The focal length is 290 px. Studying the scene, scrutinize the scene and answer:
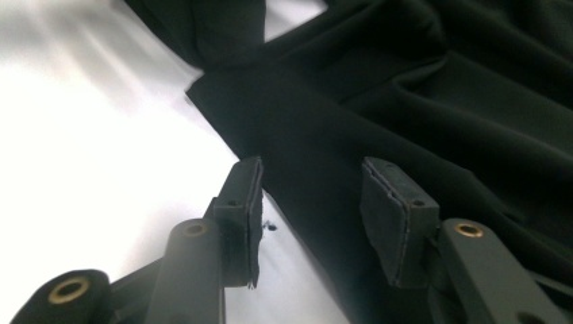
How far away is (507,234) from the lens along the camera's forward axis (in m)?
0.092

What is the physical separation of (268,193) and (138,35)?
149 millimetres

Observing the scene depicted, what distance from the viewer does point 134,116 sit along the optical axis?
0.153m

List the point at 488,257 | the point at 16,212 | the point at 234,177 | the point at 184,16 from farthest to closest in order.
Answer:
the point at 184,16, the point at 16,212, the point at 234,177, the point at 488,257

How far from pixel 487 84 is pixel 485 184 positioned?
5.6cm

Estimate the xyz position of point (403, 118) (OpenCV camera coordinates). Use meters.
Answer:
(0.051, -0.019, 0.127)

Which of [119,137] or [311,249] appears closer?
[311,249]

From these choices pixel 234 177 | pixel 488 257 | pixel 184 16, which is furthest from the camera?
pixel 184 16

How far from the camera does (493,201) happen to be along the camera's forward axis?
9.6 cm

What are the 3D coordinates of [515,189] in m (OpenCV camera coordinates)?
(0.081, 0.010, 0.103)

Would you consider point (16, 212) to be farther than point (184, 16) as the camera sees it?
No

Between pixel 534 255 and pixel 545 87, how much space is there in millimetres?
98

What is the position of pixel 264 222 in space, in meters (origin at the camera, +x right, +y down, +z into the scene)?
(-0.008, 0.021, 0.104)

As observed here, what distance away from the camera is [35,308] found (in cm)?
5.2

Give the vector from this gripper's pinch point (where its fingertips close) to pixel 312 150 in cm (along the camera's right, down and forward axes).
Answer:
(0.2, -1.1, 1.1)

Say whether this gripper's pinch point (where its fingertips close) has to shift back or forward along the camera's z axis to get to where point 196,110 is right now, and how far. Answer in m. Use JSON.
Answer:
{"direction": "forward", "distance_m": 0.039}

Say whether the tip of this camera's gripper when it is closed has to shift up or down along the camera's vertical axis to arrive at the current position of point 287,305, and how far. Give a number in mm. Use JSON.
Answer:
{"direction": "down", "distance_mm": 46}

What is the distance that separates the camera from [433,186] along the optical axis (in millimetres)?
103

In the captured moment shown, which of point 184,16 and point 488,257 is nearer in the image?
point 488,257

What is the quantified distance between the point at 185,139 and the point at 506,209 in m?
0.134

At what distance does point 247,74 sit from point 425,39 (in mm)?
94

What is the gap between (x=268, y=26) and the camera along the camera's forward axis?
18.6 centimetres

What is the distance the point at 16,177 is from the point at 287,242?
0.134 metres

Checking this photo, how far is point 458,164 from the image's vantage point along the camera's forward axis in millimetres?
115

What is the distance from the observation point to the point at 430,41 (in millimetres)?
151

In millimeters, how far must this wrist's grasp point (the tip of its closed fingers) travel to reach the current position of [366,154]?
26

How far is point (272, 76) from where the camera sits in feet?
0.516
